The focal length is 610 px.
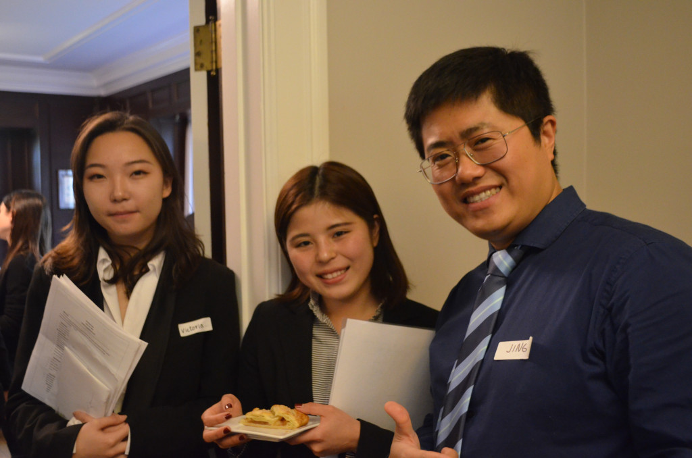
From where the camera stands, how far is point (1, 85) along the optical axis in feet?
22.4

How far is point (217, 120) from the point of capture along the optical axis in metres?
2.03

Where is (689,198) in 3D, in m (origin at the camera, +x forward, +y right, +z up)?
(2.22, 1.25, 0.11)

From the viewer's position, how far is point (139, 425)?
1598mm

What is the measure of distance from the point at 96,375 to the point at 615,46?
221 cm

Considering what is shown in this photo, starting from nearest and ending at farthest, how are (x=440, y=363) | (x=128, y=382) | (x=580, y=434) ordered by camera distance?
(x=580, y=434), (x=440, y=363), (x=128, y=382)

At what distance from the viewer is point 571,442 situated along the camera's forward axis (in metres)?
1.03

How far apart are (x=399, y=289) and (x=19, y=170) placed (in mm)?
6718

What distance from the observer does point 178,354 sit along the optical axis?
66.5 inches

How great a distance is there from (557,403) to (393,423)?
63cm

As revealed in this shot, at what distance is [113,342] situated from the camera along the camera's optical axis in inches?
59.3

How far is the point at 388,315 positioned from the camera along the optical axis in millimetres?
1739

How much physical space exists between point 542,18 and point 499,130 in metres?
1.44

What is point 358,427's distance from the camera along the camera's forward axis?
1.45 meters

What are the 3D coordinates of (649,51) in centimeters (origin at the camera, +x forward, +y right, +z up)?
(232, 115, 68)

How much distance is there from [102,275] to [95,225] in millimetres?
165

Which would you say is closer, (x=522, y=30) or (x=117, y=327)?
(x=117, y=327)

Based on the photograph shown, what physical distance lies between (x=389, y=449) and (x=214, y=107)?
1210 mm

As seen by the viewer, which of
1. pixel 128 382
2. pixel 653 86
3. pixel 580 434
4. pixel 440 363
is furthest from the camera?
pixel 653 86

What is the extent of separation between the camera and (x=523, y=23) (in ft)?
7.70

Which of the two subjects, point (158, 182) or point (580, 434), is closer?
point (580, 434)

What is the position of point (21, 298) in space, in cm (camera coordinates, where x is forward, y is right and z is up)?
(376, -200, -43)

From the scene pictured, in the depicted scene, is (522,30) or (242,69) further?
(522,30)
